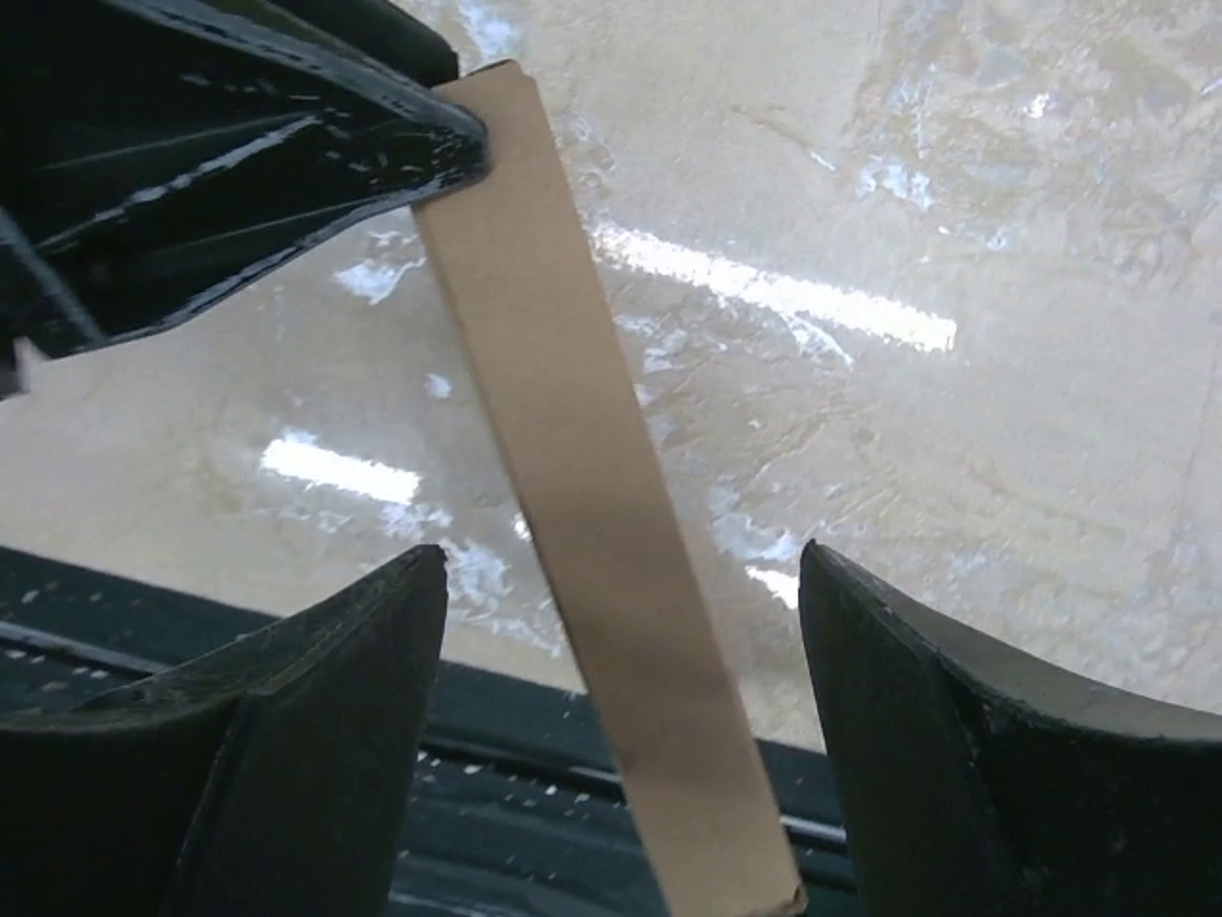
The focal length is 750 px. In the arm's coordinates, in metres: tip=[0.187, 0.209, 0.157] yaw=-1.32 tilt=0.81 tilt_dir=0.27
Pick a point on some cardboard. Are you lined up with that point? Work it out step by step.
Cardboard: at (506, 243)
Going straight down, the gripper lands at: (621, 546)
Gap right in the picture: about -0.024 m
Gap up in the picture: about 0.065 m
Picture right, in the arm's axes = (cos(yaw), sin(yaw)) = (cos(-1.32), sin(-1.32)) = (0.248, -0.969)
Picture up, in the arm's axes = (-sin(yaw), cos(yaw)) = (0.969, 0.248)
Move = gap right * picture right + gap up * picture up = -0.024 * (0.248, -0.969) + 0.065 * (0.969, 0.248) = (0.057, 0.039) m
New position = tip + move = (0.187, 0.209) + (0.057, 0.039) = (0.244, 0.248) m
Length of the move = sqrt(0.057^2 + 0.039^2) = 0.069 m
Lined up (within 0.02 m)? 0.069 >= 0.02, so no
